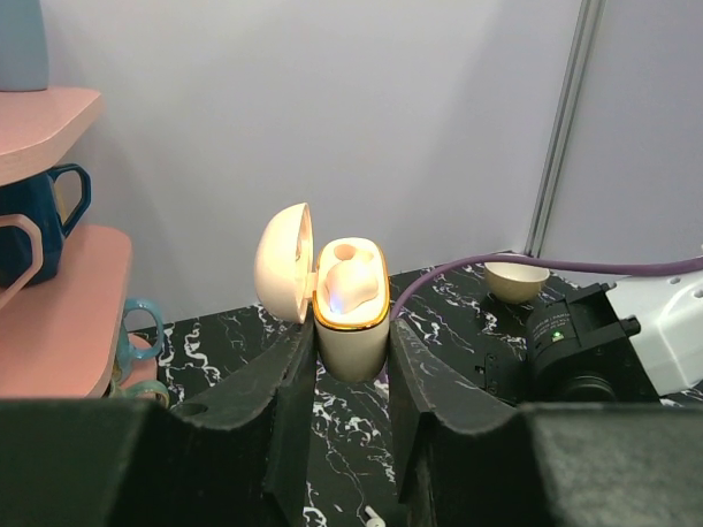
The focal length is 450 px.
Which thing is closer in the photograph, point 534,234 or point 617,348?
point 617,348

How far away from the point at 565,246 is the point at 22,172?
98.9cm

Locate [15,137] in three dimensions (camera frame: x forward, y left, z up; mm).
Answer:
(261, 195, 73)

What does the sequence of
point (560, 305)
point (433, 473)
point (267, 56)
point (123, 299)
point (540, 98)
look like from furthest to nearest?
point (540, 98)
point (267, 56)
point (123, 299)
point (560, 305)
point (433, 473)

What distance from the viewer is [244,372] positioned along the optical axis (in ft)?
0.309

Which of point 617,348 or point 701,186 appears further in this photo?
point 701,186

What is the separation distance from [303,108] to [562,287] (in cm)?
60.4

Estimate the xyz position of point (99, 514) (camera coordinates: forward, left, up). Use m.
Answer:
(0.029, 0.017, -0.017)

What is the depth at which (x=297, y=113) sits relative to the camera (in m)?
0.677

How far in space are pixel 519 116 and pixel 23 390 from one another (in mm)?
888

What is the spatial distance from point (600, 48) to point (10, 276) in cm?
98.4

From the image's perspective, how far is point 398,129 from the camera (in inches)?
30.35

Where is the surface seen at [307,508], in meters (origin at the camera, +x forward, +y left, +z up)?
(0.443, 0.044, -0.245)

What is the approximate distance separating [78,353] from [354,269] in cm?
30.5

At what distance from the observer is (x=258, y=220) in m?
0.722

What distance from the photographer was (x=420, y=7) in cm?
69.4

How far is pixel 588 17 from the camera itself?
83.7 centimetres

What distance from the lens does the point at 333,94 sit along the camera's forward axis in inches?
27.16

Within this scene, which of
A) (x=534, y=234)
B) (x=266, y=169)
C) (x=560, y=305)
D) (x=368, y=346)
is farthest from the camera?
(x=534, y=234)

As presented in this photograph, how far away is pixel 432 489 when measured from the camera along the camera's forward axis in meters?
0.060

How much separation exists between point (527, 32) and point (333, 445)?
77.5cm

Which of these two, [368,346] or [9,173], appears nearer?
[368,346]

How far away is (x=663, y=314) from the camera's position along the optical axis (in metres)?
0.246
